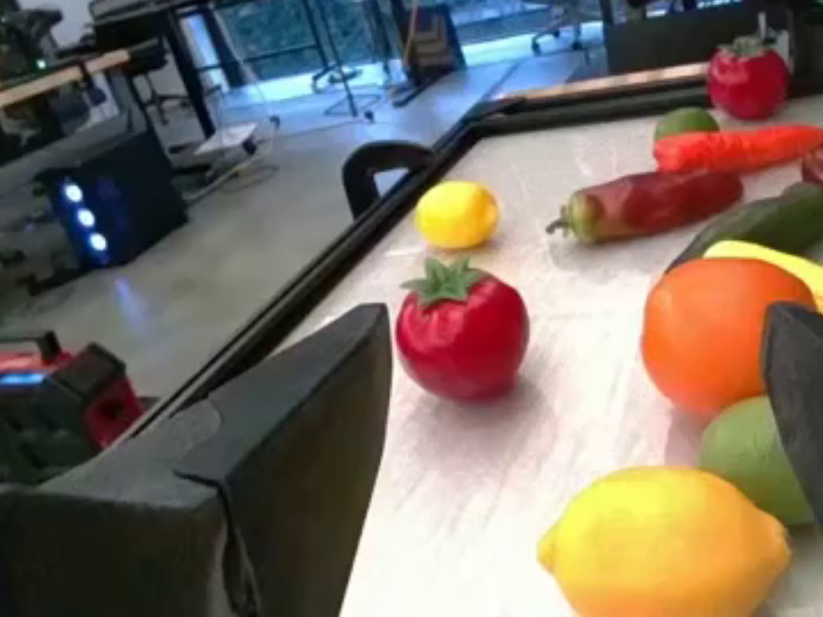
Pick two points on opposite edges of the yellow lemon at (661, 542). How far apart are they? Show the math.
Actual size ≈ 7.9 cm
Edge pixels: (542, 542), (787, 542)
Size in pixels = 787 - 542 = 245 px
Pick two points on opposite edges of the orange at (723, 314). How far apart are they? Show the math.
Actual size ≈ 6.7 cm
Edge pixels: (672, 400), (755, 262)
Size in pixels = √((755 - 672)² + (400 - 262)²) = 161 px
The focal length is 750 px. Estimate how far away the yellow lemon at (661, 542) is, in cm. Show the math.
Distance from the camera = focal length × actual size / size in pixels = 750 × 7.9 / 245 = 24.2 cm
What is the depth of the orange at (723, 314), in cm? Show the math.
Distance from the camera = focal length × actual size / size in pixels = 750 × 6.7 / 161 = 31.2 cm
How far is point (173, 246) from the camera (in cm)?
337.2
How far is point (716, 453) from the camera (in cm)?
26.7
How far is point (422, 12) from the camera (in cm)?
497.9
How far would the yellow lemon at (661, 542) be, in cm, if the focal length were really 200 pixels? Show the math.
Distance from the camera = focal length × actual size / size in pixels = 200 × 7.9 / 245 = 6.4 cm
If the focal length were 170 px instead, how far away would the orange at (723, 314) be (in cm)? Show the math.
Distance from the camera = focal length × actual size / size in pixels = 170 × 6.7 / 161 = 7.1 cm
